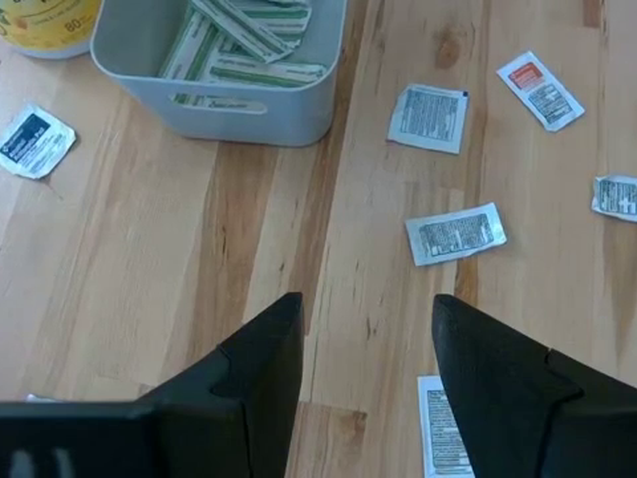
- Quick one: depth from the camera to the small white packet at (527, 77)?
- 312 millimetres
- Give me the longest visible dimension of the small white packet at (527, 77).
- 62 millimetres
